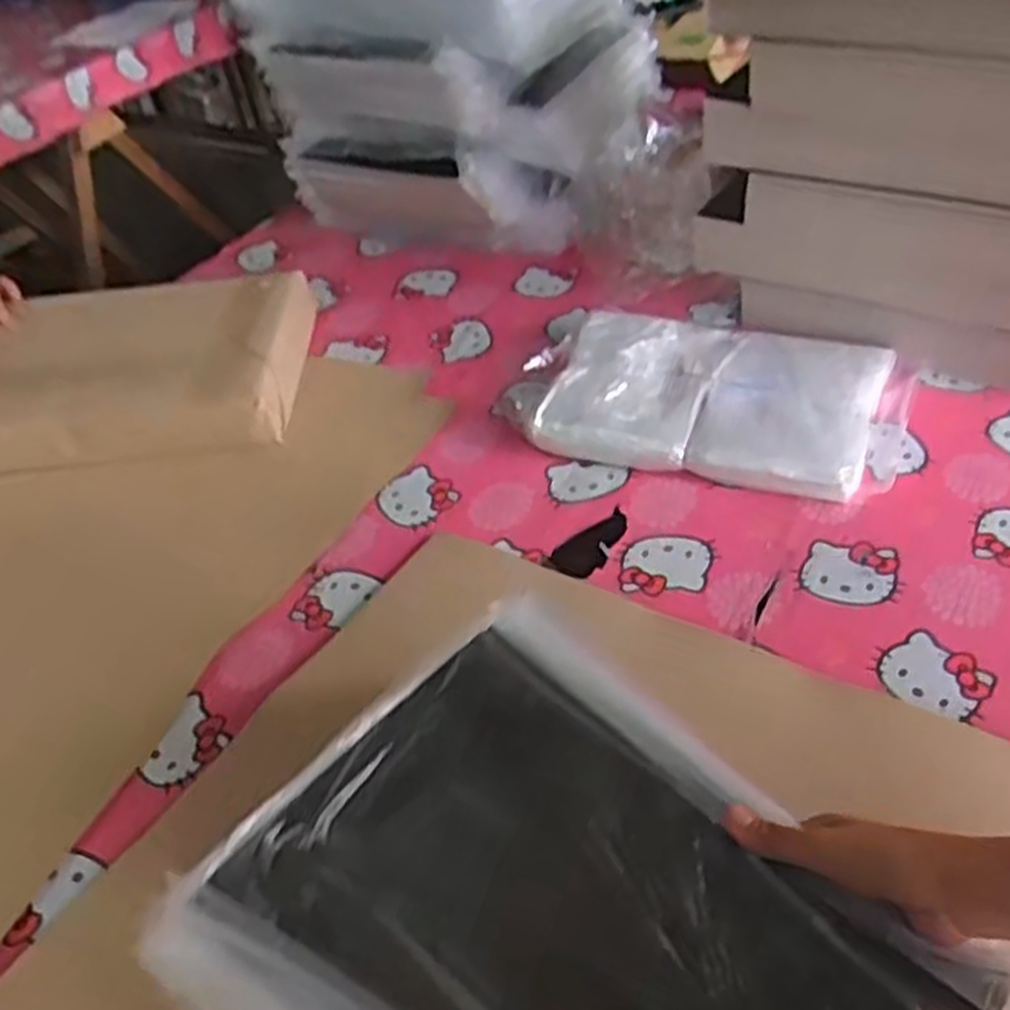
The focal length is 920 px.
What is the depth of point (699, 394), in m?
0.916
